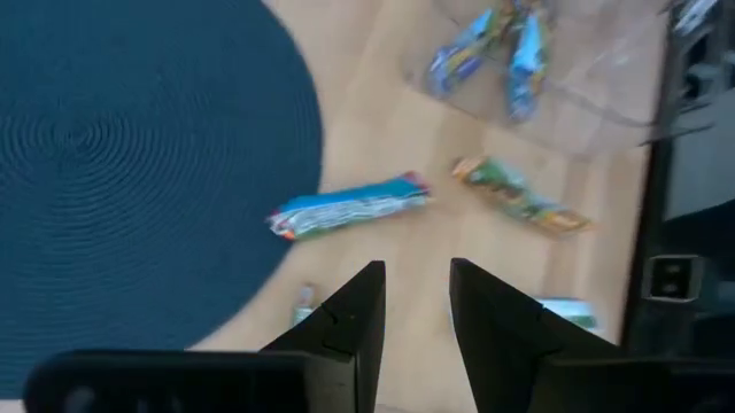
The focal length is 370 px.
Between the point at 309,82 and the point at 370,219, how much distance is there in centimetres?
13.6

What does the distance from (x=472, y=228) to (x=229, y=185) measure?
218 millimetres

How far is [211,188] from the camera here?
0.978ft

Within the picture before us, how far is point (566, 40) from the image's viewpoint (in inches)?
16.29

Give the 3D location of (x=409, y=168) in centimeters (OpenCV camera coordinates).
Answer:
(3.6, -3.9, 34.4)

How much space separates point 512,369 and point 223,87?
32.2 cm

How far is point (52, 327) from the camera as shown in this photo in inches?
10.09

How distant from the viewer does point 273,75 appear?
1.077ft

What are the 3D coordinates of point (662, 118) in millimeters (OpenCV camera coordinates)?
(337, -106, 425)

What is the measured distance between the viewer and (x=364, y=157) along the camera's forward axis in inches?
13.23

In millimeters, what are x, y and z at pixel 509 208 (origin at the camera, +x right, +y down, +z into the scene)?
(128, -2, 343)

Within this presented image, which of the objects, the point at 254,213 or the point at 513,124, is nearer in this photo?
the point at 254,213

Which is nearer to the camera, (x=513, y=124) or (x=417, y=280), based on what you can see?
(x=417, y=280)

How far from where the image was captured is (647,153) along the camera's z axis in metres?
0.411

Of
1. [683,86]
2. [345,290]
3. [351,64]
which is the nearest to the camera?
[345,290]

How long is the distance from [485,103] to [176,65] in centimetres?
28.7

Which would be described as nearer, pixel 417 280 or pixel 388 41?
pixel 417 280

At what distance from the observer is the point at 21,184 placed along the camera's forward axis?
268mm

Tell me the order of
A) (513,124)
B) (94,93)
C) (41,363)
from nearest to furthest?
(41,363) < (94,93) < (513,124)

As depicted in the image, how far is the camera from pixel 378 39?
0.361m

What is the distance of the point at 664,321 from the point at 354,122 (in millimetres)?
343

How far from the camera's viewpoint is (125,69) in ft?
0.985

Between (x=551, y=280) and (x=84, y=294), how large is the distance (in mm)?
392
